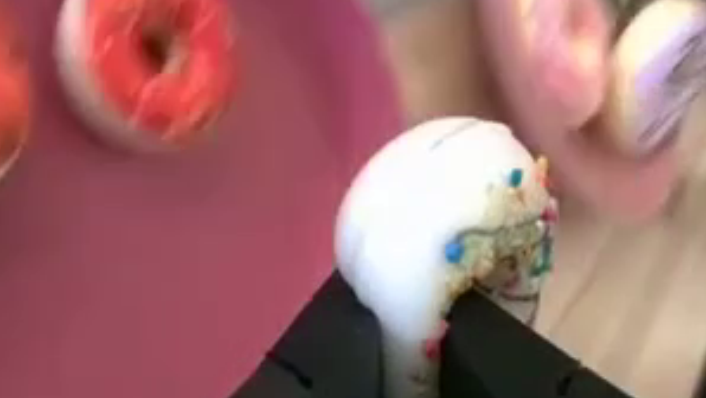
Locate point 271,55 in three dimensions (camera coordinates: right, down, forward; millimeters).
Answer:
(-28, -48, 257)

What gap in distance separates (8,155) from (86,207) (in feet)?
0.132

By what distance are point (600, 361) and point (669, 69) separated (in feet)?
0.520

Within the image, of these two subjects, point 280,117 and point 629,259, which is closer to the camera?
point 280,117

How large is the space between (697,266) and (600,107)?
0.220 metres

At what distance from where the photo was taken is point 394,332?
3.48 inches

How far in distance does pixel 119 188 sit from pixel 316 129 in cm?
7.8

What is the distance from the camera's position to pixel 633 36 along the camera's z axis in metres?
0.374

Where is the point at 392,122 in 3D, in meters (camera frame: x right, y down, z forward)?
(0.013, -0.026, 0.260)

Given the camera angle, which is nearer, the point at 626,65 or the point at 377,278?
the point at 377,278

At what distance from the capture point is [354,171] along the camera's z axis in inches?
10.58

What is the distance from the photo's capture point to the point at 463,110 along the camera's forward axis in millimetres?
354

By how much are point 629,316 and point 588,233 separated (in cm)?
6.2

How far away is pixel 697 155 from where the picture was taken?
1.873 ft

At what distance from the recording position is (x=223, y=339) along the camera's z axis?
0.779 feet

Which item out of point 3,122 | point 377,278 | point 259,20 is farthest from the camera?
point 259,20

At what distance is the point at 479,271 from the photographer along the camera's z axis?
9.4 centimetres

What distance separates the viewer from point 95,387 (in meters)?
0.202

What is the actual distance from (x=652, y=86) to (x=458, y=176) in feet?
1.025

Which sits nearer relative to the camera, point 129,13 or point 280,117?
point 129,13

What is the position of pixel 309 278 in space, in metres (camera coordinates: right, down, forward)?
(-0.015, 0.027, 0.266)

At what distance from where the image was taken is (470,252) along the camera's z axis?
0.093m

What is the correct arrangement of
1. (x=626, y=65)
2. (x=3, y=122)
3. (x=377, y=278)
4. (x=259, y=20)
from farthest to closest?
(x=626, y=65) > (x=259, y=20) > (x=3, y=122) > (x=377, y=278)
